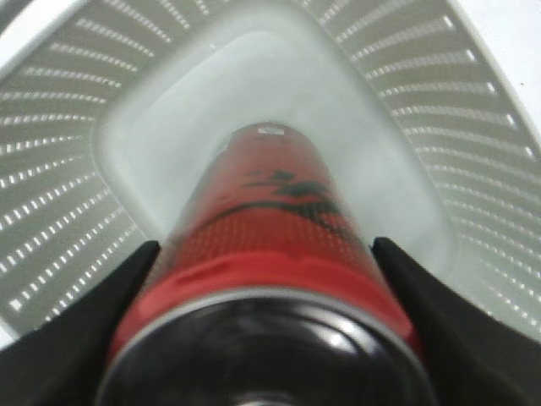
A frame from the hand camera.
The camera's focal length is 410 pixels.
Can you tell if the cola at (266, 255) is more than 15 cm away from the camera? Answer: No
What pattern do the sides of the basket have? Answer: Rows of small slots or holes
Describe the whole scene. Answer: A shiny cylindrical object is held at the bottom of the view, between dark gripper fingers. It is above or inside a plastic basket with a plain flat base and perforated sides. The basket sits on a pale surface.
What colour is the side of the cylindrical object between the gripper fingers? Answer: Mostly red, with dark markings
